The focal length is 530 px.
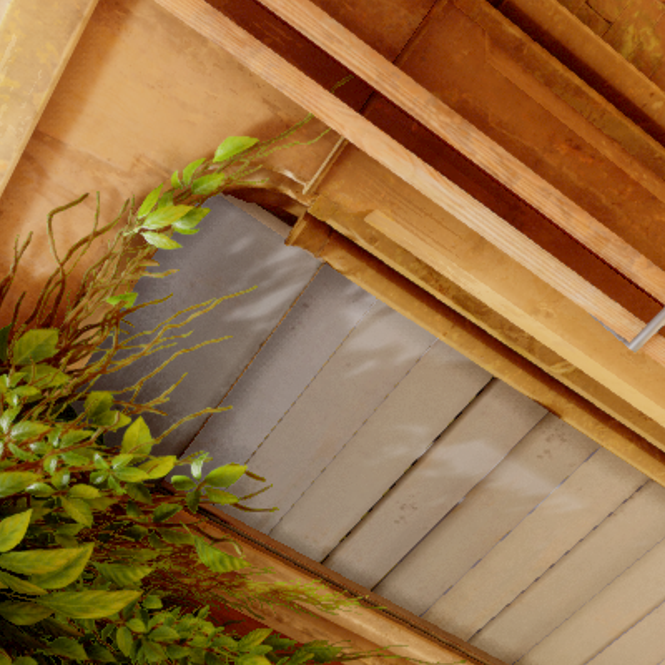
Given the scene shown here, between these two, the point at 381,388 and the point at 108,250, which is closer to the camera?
the point at 108,250

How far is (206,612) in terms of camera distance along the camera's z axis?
2.18 m

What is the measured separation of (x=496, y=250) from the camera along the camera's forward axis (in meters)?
1.59

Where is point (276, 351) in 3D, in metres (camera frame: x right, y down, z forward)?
(-0.21, 0.06, 2.00)

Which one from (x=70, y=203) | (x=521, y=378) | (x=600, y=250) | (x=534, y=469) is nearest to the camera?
(x=600, y=250)

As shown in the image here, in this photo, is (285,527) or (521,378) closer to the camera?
(521,378)

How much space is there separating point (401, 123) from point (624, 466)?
1709 mm

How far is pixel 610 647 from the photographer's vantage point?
9.04ft

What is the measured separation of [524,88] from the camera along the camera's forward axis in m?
1.39

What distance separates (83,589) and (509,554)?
5.67 ft

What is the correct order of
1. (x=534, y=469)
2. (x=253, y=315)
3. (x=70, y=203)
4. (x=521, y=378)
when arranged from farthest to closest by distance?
(x=534, y=469)
(x=521, y=378)
(x=253, y=315)
(x=70, y=203)

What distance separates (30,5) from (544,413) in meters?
2.14

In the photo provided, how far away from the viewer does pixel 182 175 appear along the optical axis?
4.91 ft

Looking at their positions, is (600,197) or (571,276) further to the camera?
(600,197)

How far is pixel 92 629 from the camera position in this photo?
2.07 metres

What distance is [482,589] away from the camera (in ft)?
8.43

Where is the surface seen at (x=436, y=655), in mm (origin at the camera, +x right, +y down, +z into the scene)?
(459, 1430, 2630)

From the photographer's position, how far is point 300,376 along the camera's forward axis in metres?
2.06

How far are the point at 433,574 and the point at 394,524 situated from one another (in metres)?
0.33

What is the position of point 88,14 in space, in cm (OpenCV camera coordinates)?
(-63, -82, 124)

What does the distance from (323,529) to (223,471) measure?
0.69 meters

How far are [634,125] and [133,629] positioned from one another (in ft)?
7.95

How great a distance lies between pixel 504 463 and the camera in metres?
2.26
